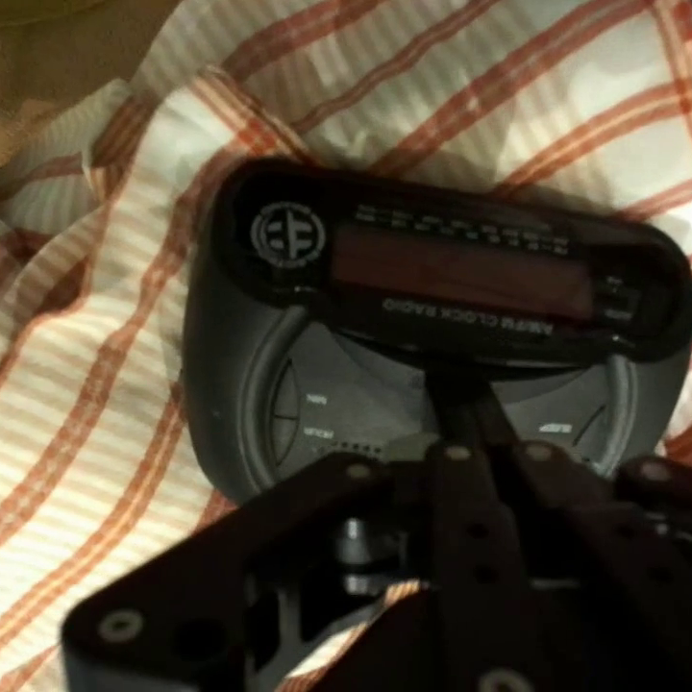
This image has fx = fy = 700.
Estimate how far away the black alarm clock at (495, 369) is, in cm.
19.1
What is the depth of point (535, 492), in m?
0.115
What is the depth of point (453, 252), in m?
0.185
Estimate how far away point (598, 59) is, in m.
0.179
